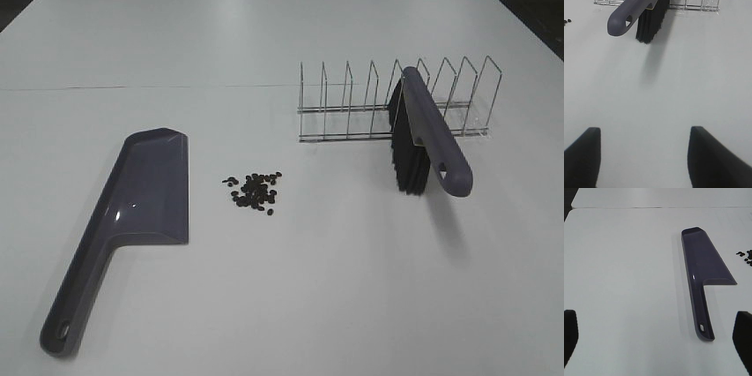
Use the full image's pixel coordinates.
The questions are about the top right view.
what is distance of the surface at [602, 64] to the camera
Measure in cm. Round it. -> It's 46 cm away.
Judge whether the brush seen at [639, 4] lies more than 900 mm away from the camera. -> No
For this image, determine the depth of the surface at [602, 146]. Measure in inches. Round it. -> About 14 in from the camera.
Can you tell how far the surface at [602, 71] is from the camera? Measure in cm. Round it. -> About 45 cm from the camera.
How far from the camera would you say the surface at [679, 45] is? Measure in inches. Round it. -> It's 19 in away.
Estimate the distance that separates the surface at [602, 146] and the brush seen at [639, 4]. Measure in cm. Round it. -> Close to 22 cm.
